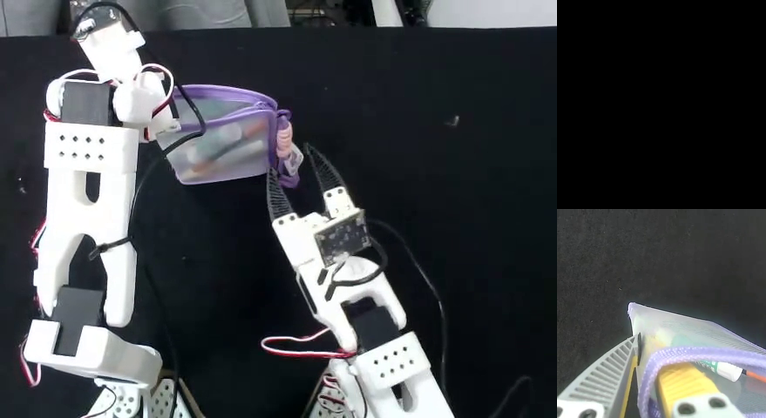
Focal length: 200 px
How far apart, point to point, are the point at (754, 241) and the point at (746, 243) (cm)?
Answer:
1.7
How far apart, point to point, are the point at (612, 366) and the point at (682, 398) (cm)?
Answer:
4.0
How far apart, point to point, are the point at (616, 229) and the point at (557, 387) (cm)?
Answer:
22.6
Work out how far the point at (754, 241) is from the camera's viewpoint. Use cm.
Answer:
32.3
depth of the point at (612, 366)
Use cm.
Answer:
10.2
Depth-wise, how much farther is the point at (761, 315) than the point at (616, 229) (cm)?
Answer:
4.4
